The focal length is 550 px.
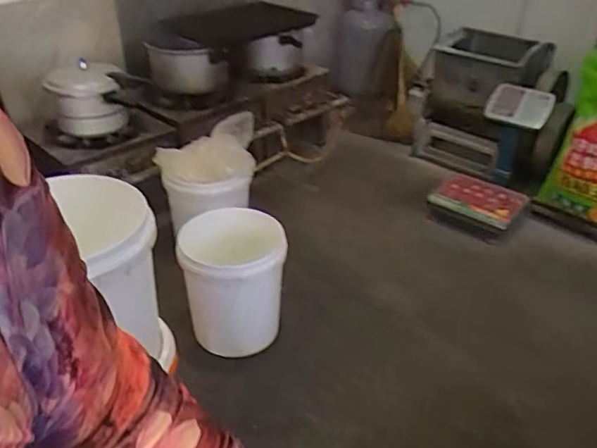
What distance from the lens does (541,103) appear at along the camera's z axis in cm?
231.8

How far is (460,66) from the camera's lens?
7.930 feet

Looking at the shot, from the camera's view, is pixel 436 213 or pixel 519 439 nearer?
pixel 519 439

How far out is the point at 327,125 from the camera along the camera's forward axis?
2.781 metres

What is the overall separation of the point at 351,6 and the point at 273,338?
150.8cm

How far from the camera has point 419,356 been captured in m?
1.765

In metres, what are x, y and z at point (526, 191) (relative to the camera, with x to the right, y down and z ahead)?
(1.041, -0.149, 2.497)

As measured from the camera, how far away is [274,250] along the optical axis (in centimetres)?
151.5

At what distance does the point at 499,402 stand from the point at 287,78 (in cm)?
152.5

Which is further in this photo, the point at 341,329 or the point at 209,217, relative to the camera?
the point at 341,329

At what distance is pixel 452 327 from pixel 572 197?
84.7 cm

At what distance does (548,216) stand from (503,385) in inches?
37.65

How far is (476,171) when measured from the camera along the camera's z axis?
2.636 m

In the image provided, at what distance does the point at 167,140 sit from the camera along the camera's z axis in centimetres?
206.4

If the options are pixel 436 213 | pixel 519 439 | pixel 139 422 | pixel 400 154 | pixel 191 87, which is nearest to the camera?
pixel 139 422

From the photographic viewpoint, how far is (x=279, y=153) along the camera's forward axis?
2.268 m

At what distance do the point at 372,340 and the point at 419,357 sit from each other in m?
0.163

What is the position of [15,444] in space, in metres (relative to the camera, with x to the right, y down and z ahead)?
(-0.105, 0.082, 0.203)

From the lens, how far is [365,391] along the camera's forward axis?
65.83 inches

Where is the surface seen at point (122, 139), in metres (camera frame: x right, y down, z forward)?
(-0.632, -0.302, 1.966)

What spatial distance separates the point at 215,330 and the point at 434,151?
63.12 inches

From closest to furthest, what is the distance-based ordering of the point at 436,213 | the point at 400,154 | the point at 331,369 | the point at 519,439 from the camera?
the point at 519,439 < the point at 331,369 < the point at 436,213 < the point at 400,154

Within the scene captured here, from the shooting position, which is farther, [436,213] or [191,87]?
[436,213]
